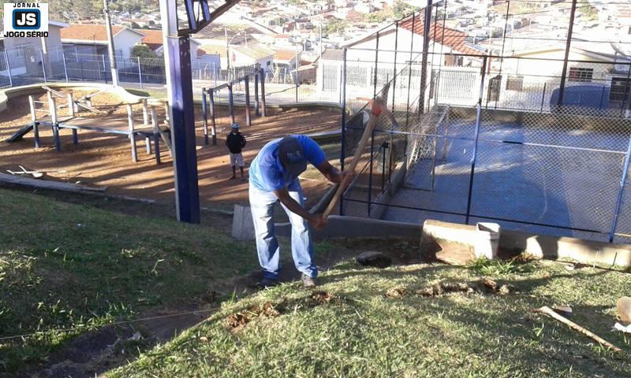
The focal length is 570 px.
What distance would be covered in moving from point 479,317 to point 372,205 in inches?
243

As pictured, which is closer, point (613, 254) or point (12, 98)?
point (613, 254)

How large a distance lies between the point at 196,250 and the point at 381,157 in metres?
7.28

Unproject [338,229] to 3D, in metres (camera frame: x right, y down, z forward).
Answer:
(0.37, 0.64, 9.02)

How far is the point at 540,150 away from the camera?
49.2ft

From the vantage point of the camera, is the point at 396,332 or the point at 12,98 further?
the point at 12,98

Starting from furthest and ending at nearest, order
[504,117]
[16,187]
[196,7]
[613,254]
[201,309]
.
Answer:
[504,117] → [16,187] → [196,7] → [613,254] → [201,309]

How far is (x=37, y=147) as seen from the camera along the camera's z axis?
48.1 feet

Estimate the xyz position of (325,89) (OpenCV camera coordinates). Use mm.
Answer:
(499, -5050, 28906)

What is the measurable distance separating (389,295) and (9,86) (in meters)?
24.4

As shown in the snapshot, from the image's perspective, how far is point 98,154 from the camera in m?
14.2

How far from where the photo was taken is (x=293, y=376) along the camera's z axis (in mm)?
3459

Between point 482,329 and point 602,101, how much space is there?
18.7m

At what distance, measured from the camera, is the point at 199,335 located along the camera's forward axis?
4113 mm

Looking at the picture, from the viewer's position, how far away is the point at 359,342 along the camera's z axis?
12.6ft

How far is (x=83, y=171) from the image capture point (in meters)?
12.9

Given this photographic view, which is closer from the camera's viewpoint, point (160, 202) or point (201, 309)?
point (201, 309)

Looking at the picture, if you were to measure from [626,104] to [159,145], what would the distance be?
15325mm

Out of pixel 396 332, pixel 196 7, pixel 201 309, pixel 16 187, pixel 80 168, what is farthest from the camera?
pixel 80 168

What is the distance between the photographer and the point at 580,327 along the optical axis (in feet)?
16.0

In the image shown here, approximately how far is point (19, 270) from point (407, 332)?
313 centimetres

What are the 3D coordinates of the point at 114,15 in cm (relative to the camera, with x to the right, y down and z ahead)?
(-2810, -2434, 7994)

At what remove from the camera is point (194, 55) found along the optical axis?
4497 cm
